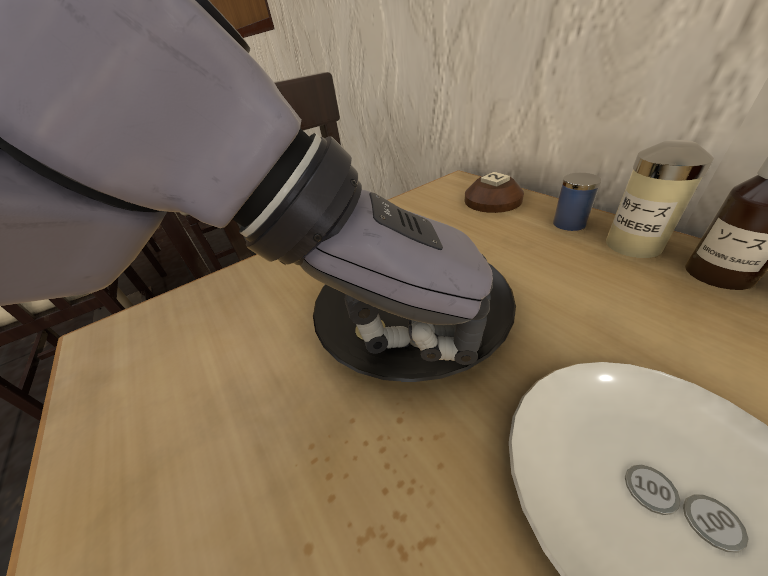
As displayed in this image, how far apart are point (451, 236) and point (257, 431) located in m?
0.188

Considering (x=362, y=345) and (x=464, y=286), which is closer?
(x=464, y=286)

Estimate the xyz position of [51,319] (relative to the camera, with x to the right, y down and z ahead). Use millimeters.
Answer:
(-955, 90, 890)

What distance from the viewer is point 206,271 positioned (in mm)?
627

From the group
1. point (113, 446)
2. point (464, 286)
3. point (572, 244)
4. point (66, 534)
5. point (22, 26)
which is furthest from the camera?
point (572, 244)

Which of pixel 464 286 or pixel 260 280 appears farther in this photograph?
pixel 260 280

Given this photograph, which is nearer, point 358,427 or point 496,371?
point 358,427

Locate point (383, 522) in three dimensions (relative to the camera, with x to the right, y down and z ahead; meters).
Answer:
(0.000, 0.128, 0.169)

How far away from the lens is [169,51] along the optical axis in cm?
8.9

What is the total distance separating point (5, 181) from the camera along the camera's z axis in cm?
8.8

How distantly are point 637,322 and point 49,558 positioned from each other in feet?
1.383

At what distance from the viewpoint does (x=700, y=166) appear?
0.253 m

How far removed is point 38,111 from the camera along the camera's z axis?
8.7cm

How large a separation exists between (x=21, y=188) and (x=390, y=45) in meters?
0.652

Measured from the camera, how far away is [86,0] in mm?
80

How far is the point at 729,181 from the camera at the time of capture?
301 mm

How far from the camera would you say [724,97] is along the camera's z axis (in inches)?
11.01

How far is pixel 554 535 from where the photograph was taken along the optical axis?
144 millimetres

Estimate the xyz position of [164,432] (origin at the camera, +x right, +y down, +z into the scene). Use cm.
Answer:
(-16.1, 10.6, 22.7)

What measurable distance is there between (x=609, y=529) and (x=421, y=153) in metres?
0.628

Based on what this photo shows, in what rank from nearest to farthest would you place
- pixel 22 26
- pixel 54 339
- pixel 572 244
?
pixel 22 26 < pixel 572 244 < pixel 54 339

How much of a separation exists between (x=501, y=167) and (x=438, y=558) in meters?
0.504

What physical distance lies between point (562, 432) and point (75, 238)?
0.250 meters
